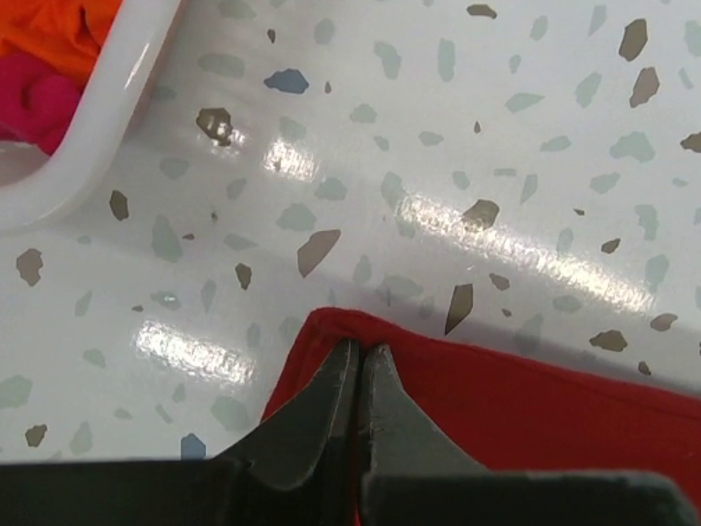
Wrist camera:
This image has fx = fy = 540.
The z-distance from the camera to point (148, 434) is 26.8 cm.
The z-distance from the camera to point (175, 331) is 26.4 cm.
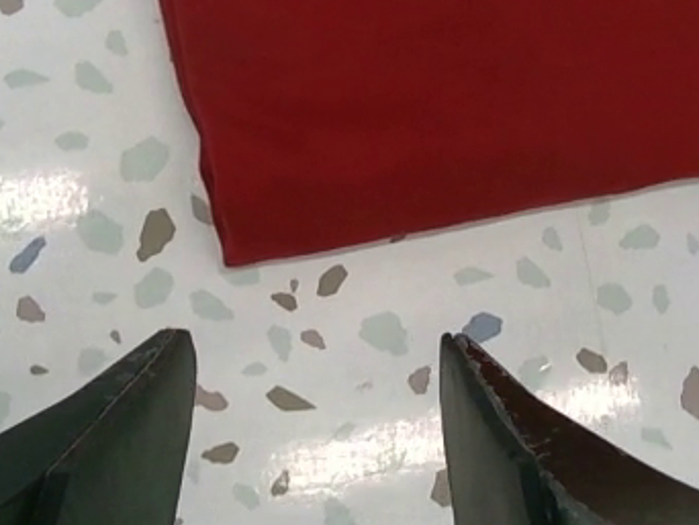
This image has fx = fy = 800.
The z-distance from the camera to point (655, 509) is 7.2 cm.
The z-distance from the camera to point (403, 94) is 27.5 cm.
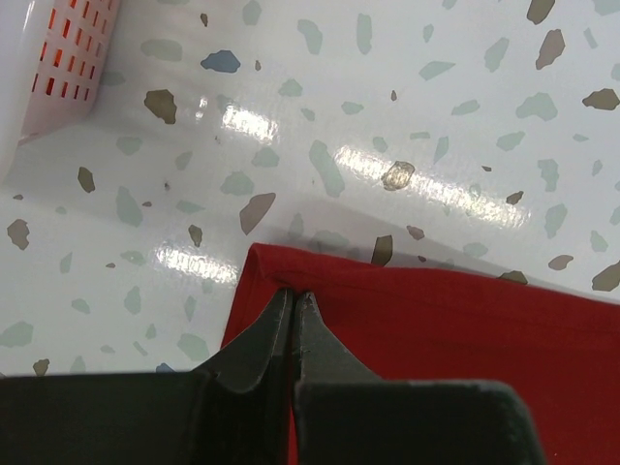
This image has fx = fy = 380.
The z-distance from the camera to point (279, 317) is 11.1 cm.
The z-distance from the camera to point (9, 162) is 10.2 cm.
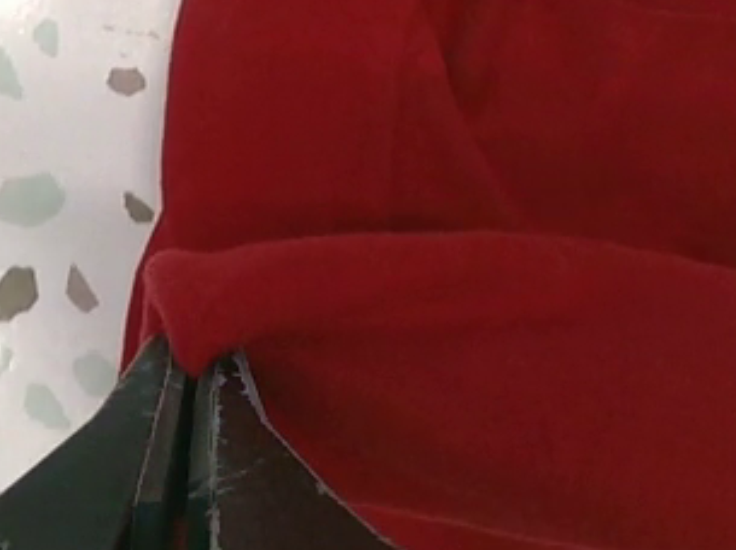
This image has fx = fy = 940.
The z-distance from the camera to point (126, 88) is 25.0 cm.
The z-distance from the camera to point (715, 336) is 17.7 cm.
